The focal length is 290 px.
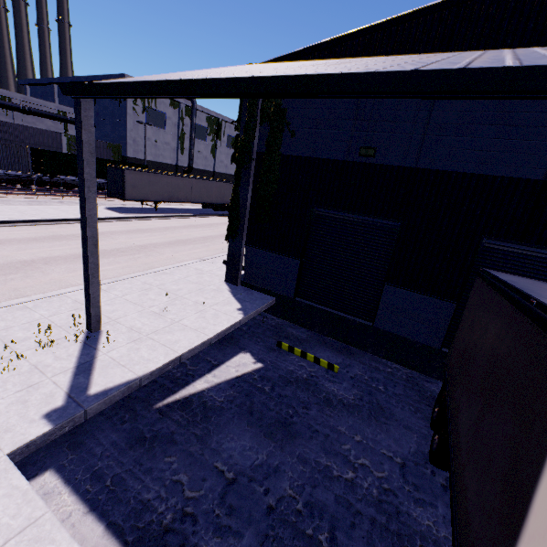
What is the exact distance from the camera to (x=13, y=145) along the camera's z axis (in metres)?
27.6

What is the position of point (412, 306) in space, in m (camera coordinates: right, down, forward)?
(4.30, 1.04, 9.05)

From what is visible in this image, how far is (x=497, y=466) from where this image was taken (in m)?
2.88

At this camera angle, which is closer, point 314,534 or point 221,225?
point 314,534

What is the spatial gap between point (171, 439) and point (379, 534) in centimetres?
384

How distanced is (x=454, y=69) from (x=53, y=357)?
26.8ft

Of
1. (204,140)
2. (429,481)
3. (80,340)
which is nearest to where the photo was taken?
(429,481)

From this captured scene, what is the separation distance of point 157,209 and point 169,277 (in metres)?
21.5

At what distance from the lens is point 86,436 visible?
17.0 ft

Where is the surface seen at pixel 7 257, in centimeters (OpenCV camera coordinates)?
(-1103, -65, 1206)

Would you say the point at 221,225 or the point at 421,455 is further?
the point at 221,225

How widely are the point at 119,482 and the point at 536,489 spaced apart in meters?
5.26

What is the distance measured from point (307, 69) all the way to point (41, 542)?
7132 mm

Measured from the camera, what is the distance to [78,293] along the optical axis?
30.6 ft

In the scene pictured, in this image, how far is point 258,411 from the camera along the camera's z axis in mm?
6683

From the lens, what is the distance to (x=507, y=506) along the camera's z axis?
8.02ft

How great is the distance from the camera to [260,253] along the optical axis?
37.8ft

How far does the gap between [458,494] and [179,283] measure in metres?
10.2

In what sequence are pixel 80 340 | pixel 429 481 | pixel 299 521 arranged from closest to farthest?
pixel 299 521 < pixel 429 481 < pixel 80 340

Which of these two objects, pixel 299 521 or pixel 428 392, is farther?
pixel 428 392

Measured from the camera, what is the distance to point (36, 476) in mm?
4378

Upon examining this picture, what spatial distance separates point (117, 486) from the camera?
4460 mm

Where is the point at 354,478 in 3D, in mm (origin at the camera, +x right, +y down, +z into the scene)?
(1511, 3845, 5401)
